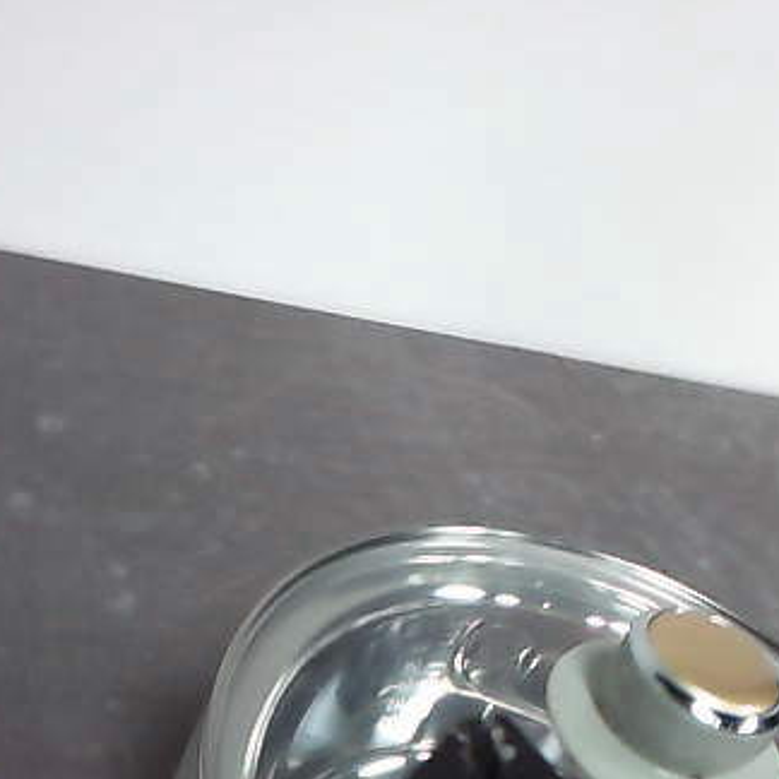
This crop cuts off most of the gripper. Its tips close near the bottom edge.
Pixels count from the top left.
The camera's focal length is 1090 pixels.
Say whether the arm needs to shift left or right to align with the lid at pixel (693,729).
Confirmed: right.
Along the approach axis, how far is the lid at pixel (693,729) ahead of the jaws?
That'd be 0.118 m.
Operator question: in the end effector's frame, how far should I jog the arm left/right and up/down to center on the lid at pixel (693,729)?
Move 0.051 m right and 0.067 m down.
